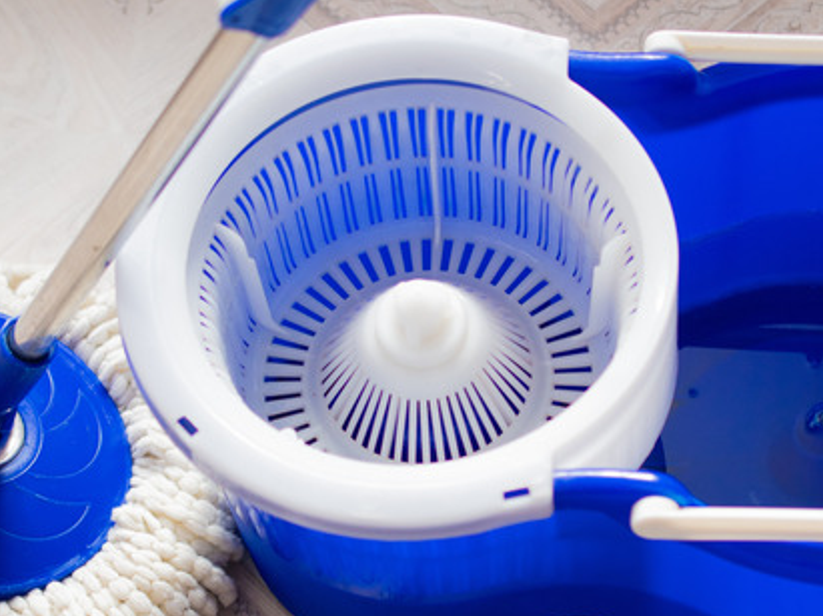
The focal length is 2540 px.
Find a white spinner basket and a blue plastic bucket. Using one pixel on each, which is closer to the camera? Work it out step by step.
White spinner basket: pixel (407, 285), depth ≈ 109.4 cm
Blue plastic bucket: pixel (801, 397), depth ≈ 124.4 cm
Depths: 109.4 < 124.4
Closer to the camera: white spinner basket
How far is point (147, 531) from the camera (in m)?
1.184
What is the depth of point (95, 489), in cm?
118.4
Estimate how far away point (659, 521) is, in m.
1.022
